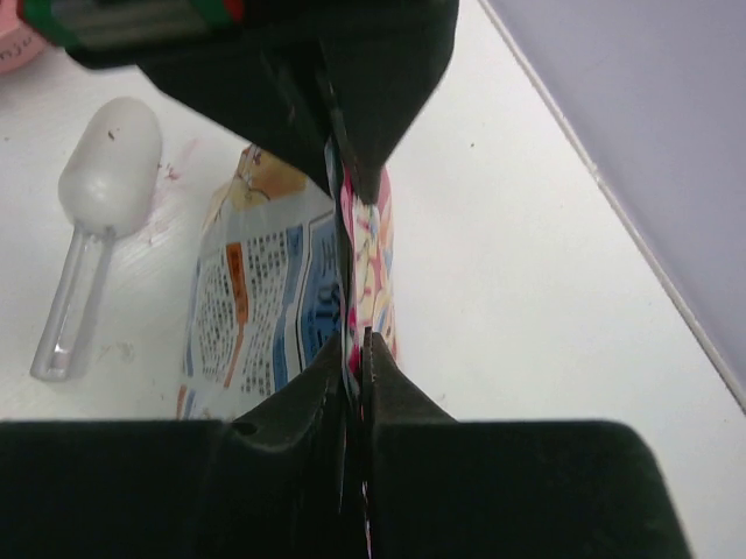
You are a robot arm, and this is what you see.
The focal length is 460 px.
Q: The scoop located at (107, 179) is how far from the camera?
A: 0.336 m
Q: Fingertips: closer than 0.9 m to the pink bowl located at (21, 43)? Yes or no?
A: yes
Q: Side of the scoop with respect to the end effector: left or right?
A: left
